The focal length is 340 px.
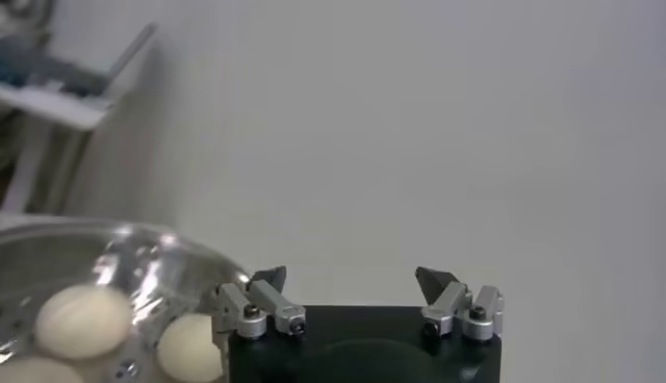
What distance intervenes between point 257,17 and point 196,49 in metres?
0.26

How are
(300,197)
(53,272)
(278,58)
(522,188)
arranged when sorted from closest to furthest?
(53,272), (522,188), (300,197), (278,58)

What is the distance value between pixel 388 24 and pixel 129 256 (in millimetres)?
550

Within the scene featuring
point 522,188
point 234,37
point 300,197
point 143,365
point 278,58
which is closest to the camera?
point 143,365

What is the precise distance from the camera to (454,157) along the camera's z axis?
488 millimetres

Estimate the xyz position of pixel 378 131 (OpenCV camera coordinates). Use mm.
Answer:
(71, -105, 582)

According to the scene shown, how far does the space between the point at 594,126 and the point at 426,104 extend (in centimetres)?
22.3

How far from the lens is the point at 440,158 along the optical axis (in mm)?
502

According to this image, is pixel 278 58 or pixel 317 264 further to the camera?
pixel 278 58

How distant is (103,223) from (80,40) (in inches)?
39.99

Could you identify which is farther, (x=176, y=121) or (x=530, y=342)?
(x=176, y=121)

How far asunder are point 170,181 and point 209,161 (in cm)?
22.6

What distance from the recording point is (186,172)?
1.00 meters

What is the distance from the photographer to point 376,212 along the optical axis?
1.829 feet

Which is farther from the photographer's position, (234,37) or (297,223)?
(234,37)

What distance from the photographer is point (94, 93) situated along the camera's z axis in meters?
0.80

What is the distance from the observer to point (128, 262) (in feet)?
1.39

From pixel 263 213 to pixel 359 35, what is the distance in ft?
1.35

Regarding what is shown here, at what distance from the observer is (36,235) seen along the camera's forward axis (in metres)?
0.33

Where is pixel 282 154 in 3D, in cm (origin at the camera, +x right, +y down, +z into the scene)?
(-11.7, -8.3, 73.6)

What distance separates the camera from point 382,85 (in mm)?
595

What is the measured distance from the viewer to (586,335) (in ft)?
1.18

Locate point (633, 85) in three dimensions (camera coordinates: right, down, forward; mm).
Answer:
(324, -117, 369)
